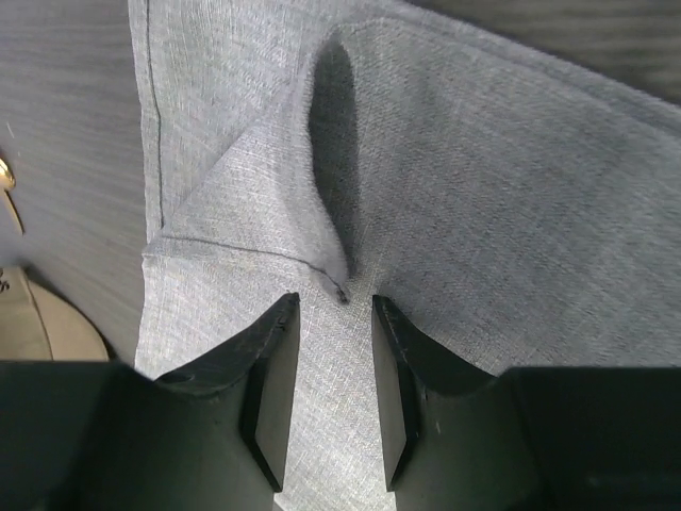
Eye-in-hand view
### Estimate the distance that separates pixel (266,405) and pixel (425,218). Answer in inches. Leave out the unit.
2.8

### Estimate the distance that separates pixel (436,233) and pixel (371,386). Answer in inches. Leave out the unit.
3.0

### Estimate the distance that separates pixel (474,312) and pixel (621,177). Answer in inches. Leave out the unit.
2.2

### Is pixel (621,177) or is pixel (425,218) the farther one from the camera?
pixel (425,218)

### the depth at pixel (260,245), in inches? Leave out the unit.
6.8

### Is it more than 5 inches from the camera to pixel (266,405)?
no

### Could you check which is nearer to the camera, pixel (371,386) or pixel (436,233)?
pixel (436,233)

